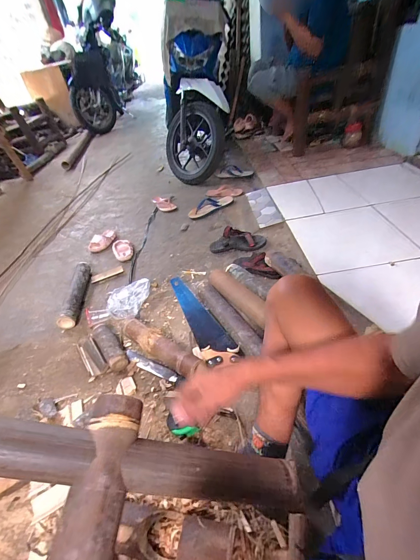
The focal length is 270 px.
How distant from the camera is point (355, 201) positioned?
136.1 cm

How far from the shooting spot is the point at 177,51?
4.996 ft

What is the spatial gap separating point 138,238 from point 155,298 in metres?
0.46

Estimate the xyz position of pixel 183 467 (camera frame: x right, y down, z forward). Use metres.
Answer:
(-0.038, 0.273, 0.400)

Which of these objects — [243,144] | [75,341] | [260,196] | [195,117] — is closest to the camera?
[75,341]

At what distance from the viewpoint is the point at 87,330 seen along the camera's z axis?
104.4 cm

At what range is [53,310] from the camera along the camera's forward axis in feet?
3.68

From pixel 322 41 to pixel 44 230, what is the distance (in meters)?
1.77

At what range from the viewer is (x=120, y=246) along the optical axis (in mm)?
1376

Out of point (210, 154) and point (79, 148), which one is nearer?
point (210, 154)

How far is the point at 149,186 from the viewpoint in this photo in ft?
6.12

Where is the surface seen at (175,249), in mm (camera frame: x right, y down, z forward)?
(-170, -147, 1332)

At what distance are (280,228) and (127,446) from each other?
3.646 feet

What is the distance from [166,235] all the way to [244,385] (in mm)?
1077

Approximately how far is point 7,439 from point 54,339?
0.75 m

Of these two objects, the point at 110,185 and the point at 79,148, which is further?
the point at 79,148

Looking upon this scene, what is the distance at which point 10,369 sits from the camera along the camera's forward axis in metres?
0.94

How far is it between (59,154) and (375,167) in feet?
7.76

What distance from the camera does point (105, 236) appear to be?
1.45m

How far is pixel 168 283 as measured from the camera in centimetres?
116.0

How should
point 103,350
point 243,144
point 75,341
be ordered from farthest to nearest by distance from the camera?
point 243,144 > point 75,341 > point 103,350

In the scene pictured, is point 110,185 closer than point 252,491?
No

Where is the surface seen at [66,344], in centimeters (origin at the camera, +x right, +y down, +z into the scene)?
(-52.4, 23.4, 100.2)
